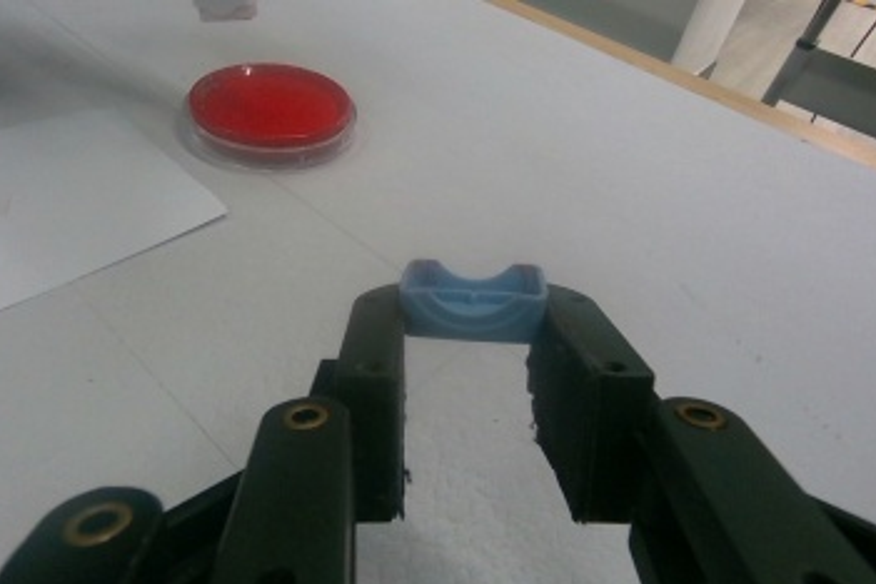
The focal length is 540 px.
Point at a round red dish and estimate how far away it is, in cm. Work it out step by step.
Pixel: (273, 111)
Endpoints: (190, 111), (353, 111)
Apparent size = 353 - 190 = 163 px
Physical size ≈ 7.3 cm
Distance = focal length × physical size / apparent size = 540 × 7.3 / 163 = 24.2 cm
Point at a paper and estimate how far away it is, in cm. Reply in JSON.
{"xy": [31, 203], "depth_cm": 20.6}
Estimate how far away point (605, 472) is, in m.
0.073
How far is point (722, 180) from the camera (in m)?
0.297
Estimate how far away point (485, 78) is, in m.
0.345
